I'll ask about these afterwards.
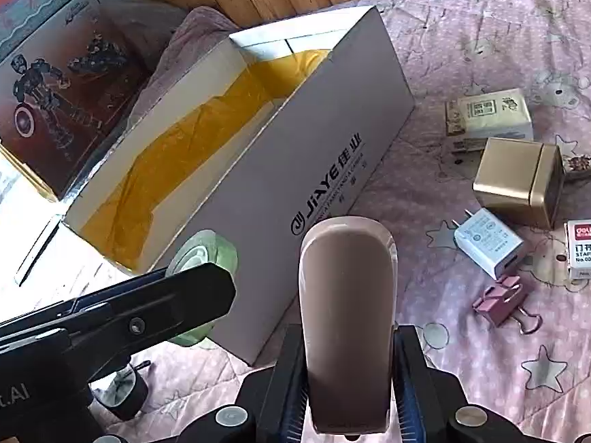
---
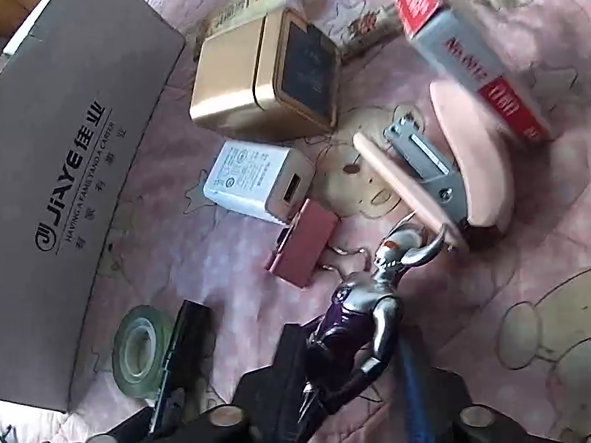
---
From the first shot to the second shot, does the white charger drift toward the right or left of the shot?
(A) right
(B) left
B
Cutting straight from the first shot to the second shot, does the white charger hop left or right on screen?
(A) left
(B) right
A
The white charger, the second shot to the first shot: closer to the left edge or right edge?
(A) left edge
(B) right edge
B
